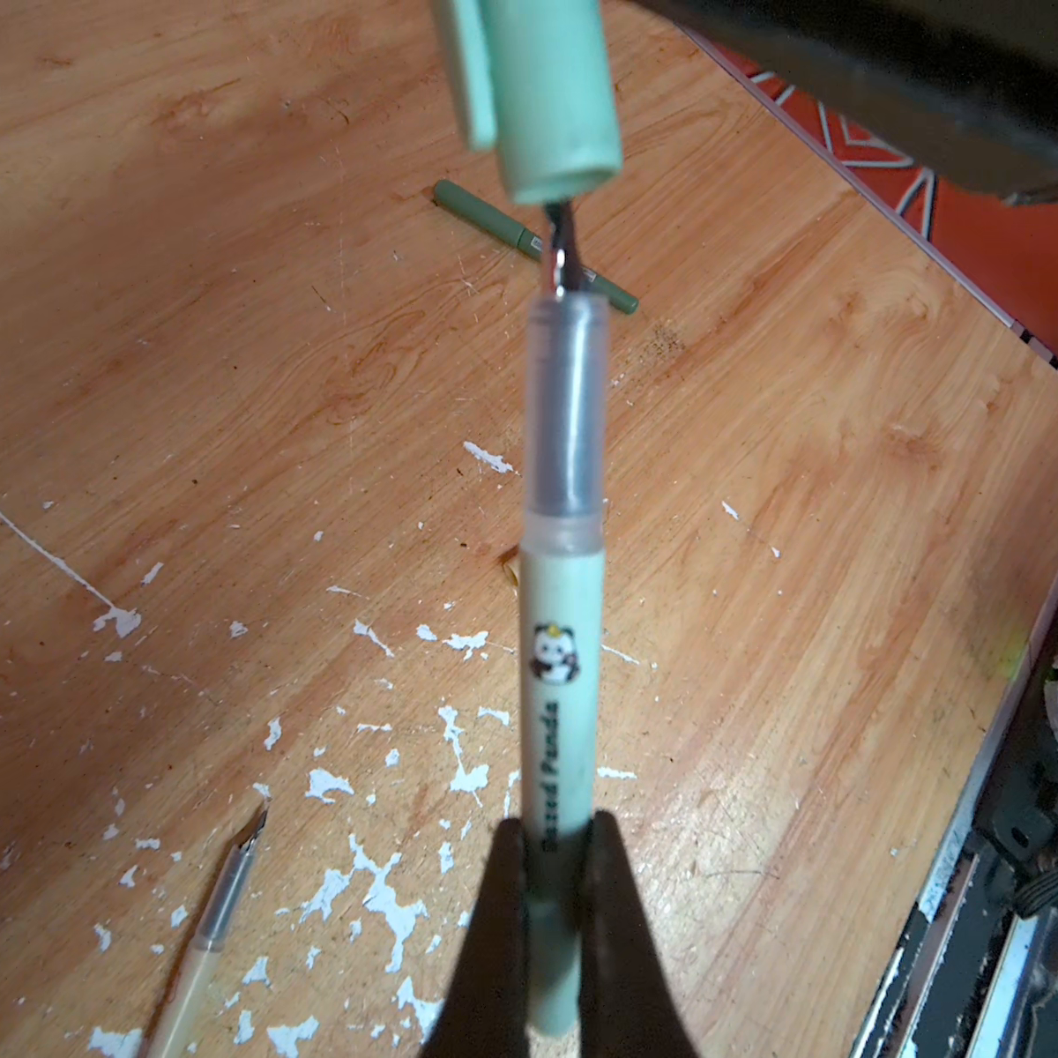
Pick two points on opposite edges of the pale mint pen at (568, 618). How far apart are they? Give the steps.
Real size ≈ 1.0 cm
Edge pixels: (520, 617), (601, 619)
Apparent size = √((601 − 520)² + (619 − 617)²) = 81 px
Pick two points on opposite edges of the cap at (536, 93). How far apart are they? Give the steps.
Real size ≈ 1.6 cm
Edge pixels: (456, 107), (611, 81)
Apparent size = √((611 − 456)² + (107 − 81)²) = 157 px
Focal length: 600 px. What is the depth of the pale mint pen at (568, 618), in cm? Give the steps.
Depth = focal length × real size / apparent size = 600 × 1.0 / 81 = 7.4 cm
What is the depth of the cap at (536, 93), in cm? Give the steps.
Depth = focal length × real size / apparent size = 600 × 1.6 / 157 = 6.1 cm
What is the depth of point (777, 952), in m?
0.267
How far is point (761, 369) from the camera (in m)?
0.380
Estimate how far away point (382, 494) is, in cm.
29.5
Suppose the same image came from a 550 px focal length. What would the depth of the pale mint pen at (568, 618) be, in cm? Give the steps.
Depth = focal length × real size / apparent size = 550 × 1.0 / 81 = 6.8 cm
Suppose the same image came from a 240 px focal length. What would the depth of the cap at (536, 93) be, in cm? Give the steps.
Depth = focal length × real size / apparent size = 240 × 1.6 / 157 = 2.4 cm
